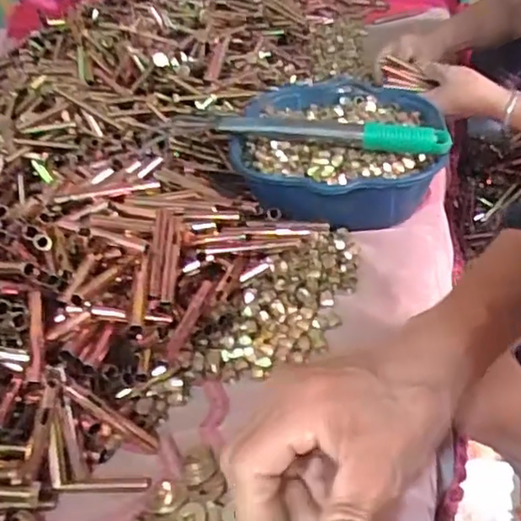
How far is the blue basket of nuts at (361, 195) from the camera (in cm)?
72.2
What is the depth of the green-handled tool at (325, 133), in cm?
67.3
